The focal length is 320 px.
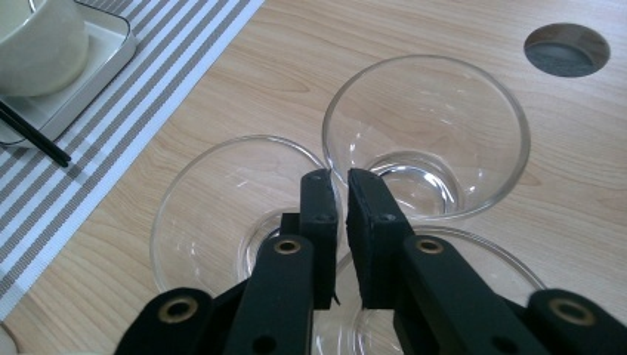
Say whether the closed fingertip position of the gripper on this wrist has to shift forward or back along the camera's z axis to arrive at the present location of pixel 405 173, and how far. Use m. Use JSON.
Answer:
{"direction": "forward", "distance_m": 0.085}

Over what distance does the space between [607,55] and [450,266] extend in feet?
0.80

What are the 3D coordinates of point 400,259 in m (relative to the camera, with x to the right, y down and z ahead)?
(0.020, 0.019, 0.074)

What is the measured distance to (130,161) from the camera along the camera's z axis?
0.25 meters

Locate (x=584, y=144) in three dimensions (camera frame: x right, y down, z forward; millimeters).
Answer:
(162, -20, 189)

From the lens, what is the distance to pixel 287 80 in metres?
0.25

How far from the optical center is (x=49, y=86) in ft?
0.92

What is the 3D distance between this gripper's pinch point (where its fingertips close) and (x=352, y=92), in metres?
0.05

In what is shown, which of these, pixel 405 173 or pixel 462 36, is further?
pixel 462 36

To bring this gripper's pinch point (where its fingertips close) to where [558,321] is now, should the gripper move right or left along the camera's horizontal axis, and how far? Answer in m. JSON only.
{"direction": "right", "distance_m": 0.032}

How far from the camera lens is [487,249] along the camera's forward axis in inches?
5.82

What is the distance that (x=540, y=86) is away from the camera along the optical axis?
21.0 centimetres

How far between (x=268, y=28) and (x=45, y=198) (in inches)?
9.01

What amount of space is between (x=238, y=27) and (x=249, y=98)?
8.5 cm

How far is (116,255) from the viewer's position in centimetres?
21.7

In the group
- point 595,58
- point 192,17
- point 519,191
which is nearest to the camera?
point 519,191

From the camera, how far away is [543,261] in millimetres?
168

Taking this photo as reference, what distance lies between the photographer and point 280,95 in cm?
24.9

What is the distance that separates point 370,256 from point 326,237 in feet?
0.04

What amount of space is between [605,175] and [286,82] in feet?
0.70

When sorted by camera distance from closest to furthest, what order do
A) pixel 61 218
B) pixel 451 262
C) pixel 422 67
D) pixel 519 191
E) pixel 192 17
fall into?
pixel 451 262 → pixel 422 67 → pixel 519 191 → pixel 61 218 → pixel 192 17

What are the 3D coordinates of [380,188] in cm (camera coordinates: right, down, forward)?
(1.9, 0.3, 9.1)

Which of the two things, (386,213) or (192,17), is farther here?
(192,17)

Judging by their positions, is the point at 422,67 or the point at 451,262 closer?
the point at 451,262

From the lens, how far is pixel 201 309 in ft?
0.18

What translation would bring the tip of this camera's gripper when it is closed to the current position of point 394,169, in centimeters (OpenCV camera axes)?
(4.2, -1.1, 8.7)

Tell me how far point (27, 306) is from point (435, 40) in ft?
1.12
